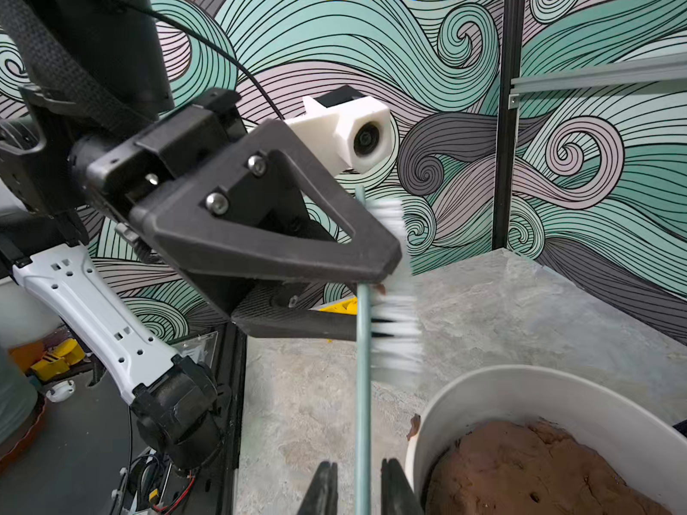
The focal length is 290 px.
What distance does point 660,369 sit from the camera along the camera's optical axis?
1.310 feet

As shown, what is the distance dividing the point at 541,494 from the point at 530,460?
0.072 ft

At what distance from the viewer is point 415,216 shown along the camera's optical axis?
75.0 centimetres

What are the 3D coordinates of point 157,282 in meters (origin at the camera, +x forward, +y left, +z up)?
(0.628, 0.398, -0.050)

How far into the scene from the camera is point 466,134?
0.703 metres

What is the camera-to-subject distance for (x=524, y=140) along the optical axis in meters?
0.689

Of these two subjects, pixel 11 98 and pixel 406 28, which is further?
pixel 406 28

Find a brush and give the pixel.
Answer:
(362,401)

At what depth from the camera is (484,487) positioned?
8.68 inches

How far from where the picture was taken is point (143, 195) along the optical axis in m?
0.105

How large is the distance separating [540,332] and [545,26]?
585 mm

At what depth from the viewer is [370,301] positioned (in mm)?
100

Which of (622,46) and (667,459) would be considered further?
(622,46)

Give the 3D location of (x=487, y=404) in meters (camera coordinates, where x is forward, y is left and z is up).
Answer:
(0.271, -0.136, -0.130)

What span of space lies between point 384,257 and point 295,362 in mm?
459

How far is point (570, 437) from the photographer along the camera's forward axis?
244 millimetres

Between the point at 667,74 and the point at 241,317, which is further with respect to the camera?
the point at 667,74

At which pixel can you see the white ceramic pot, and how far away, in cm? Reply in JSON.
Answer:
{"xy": [515, 379], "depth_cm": 27.4}
